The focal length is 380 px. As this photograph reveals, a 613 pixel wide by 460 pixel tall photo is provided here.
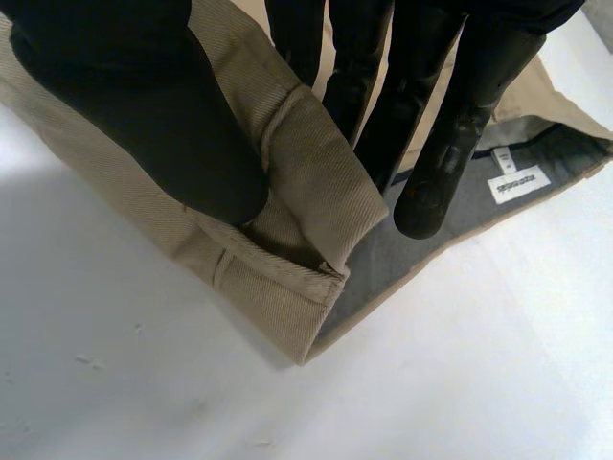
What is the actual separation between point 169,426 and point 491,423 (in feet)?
0.492

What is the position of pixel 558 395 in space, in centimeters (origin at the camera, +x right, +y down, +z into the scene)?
(14.4, 9.5, 21.0)

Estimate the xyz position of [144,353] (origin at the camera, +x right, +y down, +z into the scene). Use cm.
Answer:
(-5.0, 4.0, 11.9)

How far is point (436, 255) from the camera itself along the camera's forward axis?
19.8 cm

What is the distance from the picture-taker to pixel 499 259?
225mm

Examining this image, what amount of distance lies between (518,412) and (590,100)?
0.436 metres

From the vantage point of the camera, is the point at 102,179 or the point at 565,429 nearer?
the point at 102,179

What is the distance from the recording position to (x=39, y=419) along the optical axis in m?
0.104

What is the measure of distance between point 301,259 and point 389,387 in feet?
0.270

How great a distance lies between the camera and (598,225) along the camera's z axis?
0.312 meters

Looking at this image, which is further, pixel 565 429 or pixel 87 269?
pixel 565 429

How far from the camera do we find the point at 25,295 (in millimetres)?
109

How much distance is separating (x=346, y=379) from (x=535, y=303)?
149mm

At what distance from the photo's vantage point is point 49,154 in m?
0.124

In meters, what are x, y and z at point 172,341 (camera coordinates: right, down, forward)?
(-0.043, 0.038, 0.124)

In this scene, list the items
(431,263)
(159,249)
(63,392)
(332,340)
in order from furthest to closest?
(431,263), (332,340), (159,249), (63,392)

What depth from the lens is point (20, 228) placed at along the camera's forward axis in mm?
114

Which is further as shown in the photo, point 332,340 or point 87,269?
point 332,340

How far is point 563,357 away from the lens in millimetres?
224

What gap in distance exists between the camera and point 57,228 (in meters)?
0.119

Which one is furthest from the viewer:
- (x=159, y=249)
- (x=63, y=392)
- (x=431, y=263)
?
(x=431, y=263)

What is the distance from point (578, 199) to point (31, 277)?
36.8 centimetres

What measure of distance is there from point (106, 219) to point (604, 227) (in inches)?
14.75
